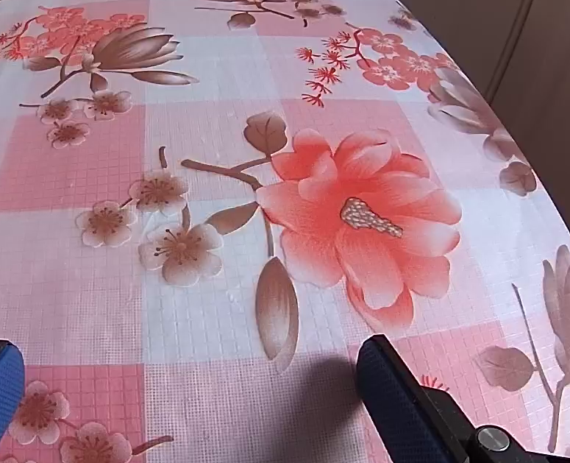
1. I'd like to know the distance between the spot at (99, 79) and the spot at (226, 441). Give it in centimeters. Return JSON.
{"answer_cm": 16.2}
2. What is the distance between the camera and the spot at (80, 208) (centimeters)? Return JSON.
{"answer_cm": 14.1}
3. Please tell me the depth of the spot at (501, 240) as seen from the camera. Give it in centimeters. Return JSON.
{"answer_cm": 16.3}
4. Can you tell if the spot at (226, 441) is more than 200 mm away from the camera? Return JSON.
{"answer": false}
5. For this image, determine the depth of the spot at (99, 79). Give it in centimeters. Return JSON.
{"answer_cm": 18.5}
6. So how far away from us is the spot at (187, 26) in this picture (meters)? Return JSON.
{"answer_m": 0.222}
